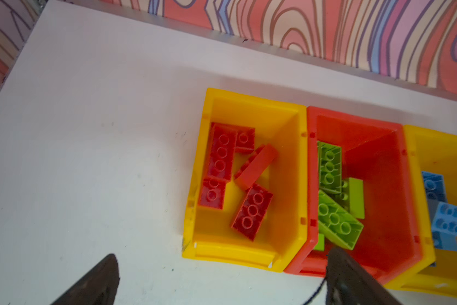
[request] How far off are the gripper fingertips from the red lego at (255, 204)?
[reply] The Euclidean distance from the gripper fingertips to the red lego at (255, 204) is 16.0 cm.
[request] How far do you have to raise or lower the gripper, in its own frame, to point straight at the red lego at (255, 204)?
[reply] In the gripper frame, the vertical correction needed to align with the red lego at (255, 204) is 6.7 cm down.
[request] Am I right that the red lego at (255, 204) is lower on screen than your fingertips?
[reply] No.
